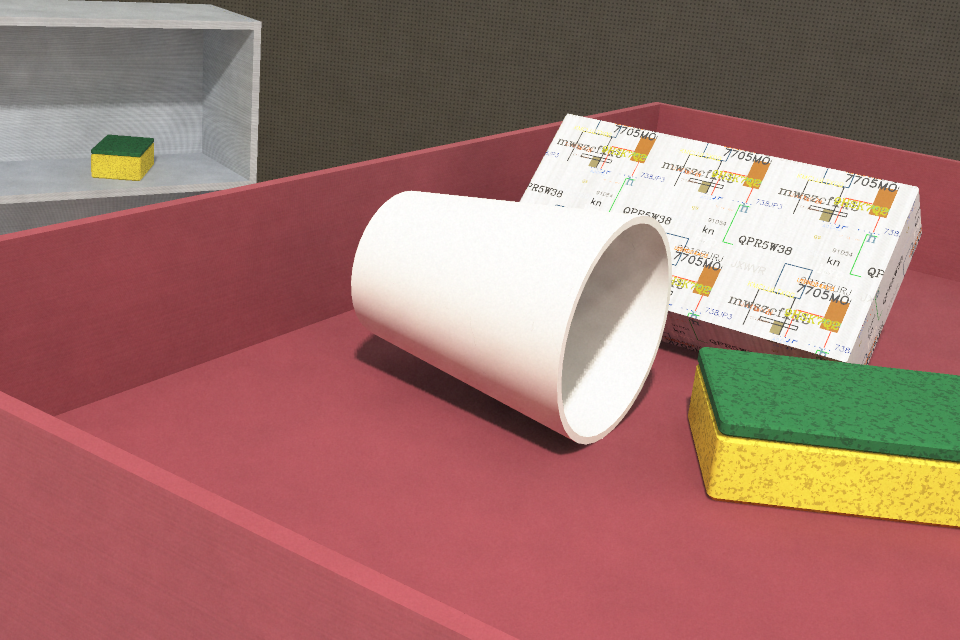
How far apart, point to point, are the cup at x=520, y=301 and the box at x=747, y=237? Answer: 16 cm
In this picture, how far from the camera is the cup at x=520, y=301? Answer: 43 cm
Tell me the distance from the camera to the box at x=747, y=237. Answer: 54 cm
